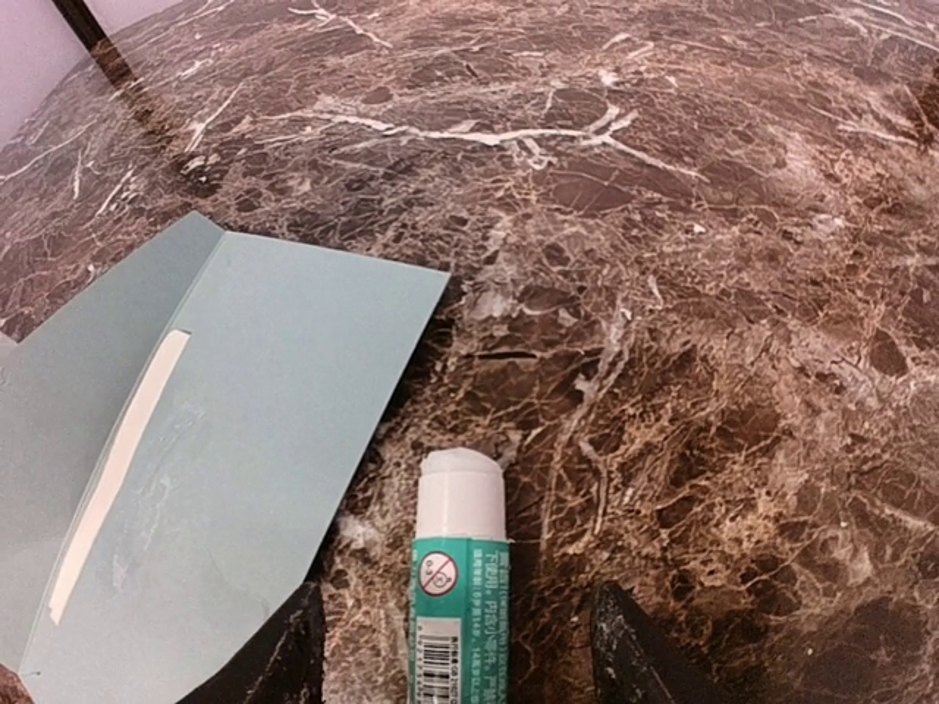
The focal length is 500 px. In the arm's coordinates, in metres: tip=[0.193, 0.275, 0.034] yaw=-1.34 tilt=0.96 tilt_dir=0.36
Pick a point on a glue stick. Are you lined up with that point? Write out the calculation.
Glue stick: pixel (461, 546)
Where the gripper would land, going straight down: (462, 608)
Gap right in the image ≈ 0.000 m
Gap up in the image ≈ 0.014 m
Image right, in the arm's axes = (cos(yaw), sin(yaw)) = (cos(-1.34), sin(-1.34)) = (0.229, -0.973)
Image up, in the arm's axes = (-sin(yaw), cos(yaw)) = (0.973, 0.229)
Move = gap right × image right + gap up × image up = 0.000 × (0.229, -0.973) + 0.014 × (0.973, 0.229) = (0.014, 0.003) m
Goal = tip + move = (0.193, 0.275) + (0.014, 0.003) = (0.207, 0.278) m
Length of the move = √(0.014² + 0.003²) = 0.014 m
Lined up (within 0.02 m)? 0.014 < 0.02, so yes
